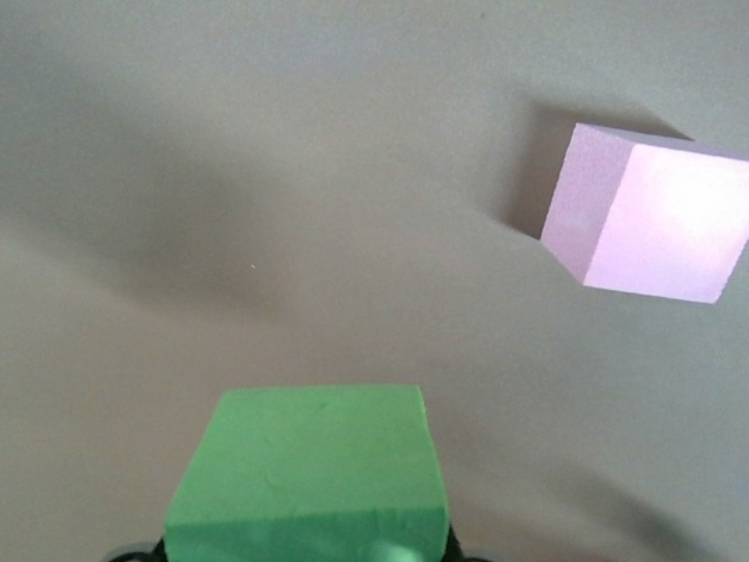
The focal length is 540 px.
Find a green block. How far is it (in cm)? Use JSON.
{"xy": [308, 522], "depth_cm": 11.1}
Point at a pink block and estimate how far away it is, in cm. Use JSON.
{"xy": [652, 215], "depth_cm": 21.6}
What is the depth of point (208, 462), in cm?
12.9
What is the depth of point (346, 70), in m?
0.25
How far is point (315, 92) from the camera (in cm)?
25.1
